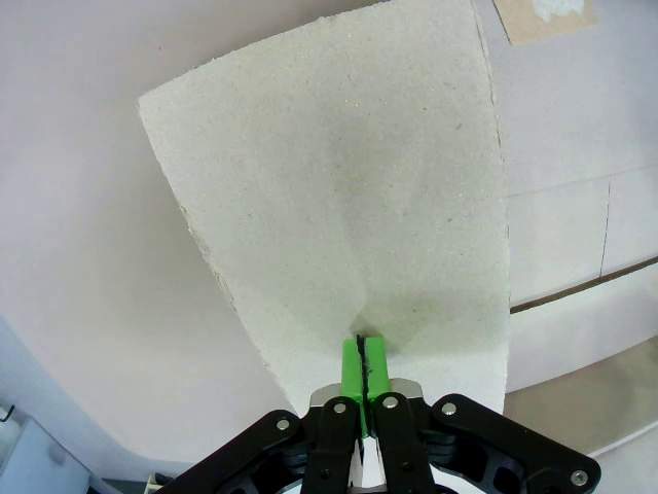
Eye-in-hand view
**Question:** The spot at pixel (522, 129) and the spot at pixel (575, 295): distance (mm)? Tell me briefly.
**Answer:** roughly 152 mm

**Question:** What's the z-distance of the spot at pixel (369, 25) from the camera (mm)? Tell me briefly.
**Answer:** Somewhere near 89 mm.

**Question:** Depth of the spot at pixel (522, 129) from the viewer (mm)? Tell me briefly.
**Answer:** Estimated at 193 mm.

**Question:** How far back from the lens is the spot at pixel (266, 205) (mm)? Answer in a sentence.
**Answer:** The spot at pixel (266, 205) sits about 123 mm away.

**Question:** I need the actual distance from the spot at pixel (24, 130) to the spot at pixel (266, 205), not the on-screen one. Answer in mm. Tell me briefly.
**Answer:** About 230 mm, straight-line.

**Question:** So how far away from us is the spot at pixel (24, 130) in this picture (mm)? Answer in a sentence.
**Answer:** The spot at pixel (24, 130) sits about 199 mm away.

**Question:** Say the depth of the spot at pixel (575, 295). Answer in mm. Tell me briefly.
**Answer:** Somewhere near 256 mm.

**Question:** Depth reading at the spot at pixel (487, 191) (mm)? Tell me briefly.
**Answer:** 111 mm or so.

